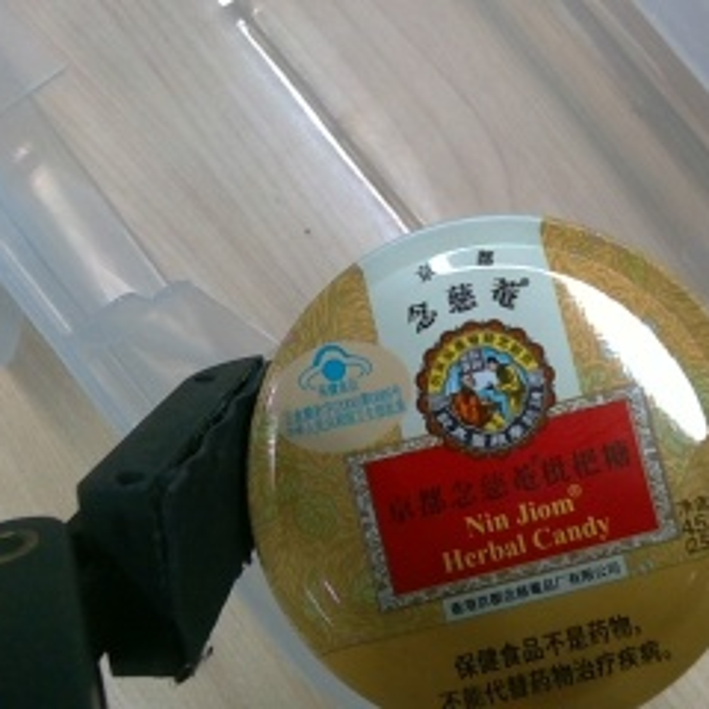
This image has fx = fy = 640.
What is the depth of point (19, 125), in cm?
21.4
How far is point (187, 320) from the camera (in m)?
0.210
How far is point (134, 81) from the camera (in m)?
0.217
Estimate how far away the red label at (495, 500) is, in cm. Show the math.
Actual size ≈ 3.4 cm
Edge pixels: (379, 530), (643, 464)
Apparent size = √((643 − 379)² + (530 − 464)²) = 272 px
Depth = focal length × actual size / apparent size = 640 × 3.4 / 272 = 8.0 cm
